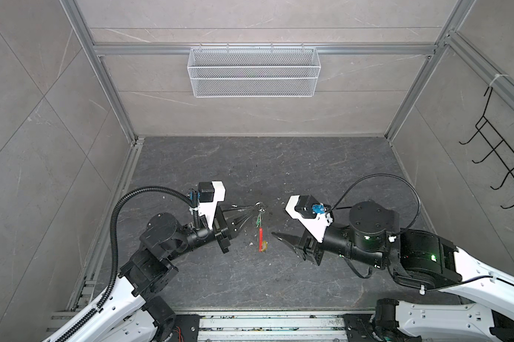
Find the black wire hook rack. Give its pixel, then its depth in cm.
(501, 150), 73.4 cm
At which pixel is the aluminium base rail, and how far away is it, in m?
(216, 328), 0.765 m
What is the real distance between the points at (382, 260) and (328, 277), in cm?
46.0
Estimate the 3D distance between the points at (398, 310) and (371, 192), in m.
0.481
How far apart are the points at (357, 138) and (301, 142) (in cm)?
26.2
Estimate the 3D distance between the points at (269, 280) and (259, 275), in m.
0.034
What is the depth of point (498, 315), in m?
0.507
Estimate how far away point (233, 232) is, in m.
0.566
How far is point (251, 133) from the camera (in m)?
1.254
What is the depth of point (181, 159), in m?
1.150
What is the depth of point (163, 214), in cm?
49.7
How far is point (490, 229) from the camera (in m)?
0.766
